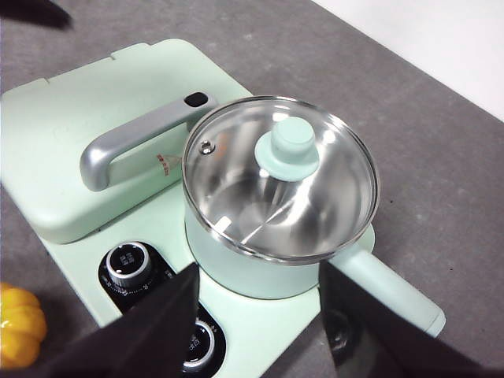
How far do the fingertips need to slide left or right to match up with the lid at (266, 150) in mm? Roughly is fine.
5 millimeters right

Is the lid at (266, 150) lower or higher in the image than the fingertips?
Higher

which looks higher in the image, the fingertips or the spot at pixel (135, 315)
The fingertips

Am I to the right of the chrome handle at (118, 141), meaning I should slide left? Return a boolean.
True

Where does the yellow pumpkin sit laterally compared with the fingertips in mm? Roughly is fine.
183 millimeters left

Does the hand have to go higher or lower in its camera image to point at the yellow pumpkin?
Down

